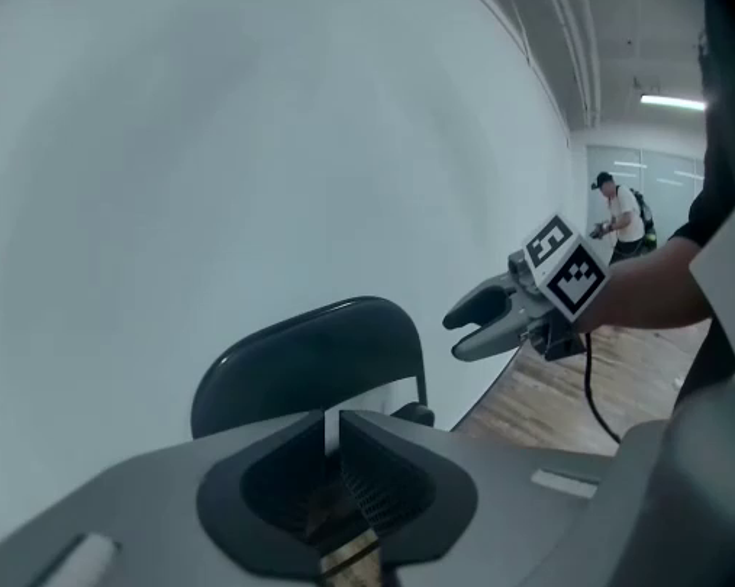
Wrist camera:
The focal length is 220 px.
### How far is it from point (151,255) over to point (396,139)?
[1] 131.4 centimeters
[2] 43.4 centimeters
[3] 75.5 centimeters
[2] 43.4 centimeters

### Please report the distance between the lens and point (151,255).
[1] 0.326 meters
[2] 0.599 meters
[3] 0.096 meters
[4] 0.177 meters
[4] 0.177 meters

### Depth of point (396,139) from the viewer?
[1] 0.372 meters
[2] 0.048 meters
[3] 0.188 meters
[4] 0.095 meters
[1] 0.372 meters

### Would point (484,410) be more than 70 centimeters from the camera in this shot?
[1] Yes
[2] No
[1] Yes

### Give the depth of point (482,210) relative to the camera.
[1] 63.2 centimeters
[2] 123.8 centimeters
[1] 63.2 centimeters

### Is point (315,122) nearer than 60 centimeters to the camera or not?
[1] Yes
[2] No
[1] Yes

